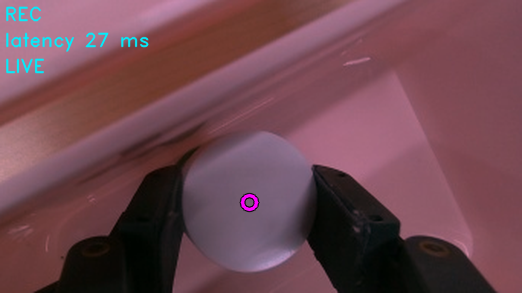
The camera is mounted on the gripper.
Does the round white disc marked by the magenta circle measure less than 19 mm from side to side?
no

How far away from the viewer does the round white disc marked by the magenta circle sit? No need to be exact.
93 mm

